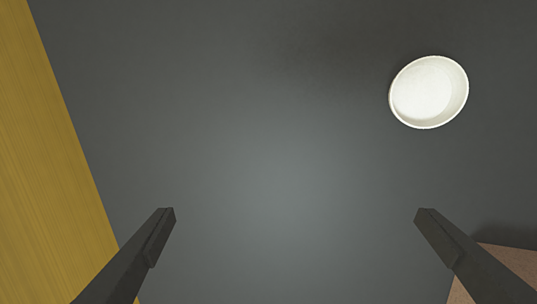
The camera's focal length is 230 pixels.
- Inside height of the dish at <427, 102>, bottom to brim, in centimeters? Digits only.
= 1.5
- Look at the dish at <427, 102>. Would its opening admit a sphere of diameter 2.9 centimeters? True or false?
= true
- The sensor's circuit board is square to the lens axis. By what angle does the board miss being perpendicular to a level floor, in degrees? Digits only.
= 74
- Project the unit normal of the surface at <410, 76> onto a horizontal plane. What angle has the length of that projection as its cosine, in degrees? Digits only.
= 90
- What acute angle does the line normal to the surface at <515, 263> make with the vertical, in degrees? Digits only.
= 90
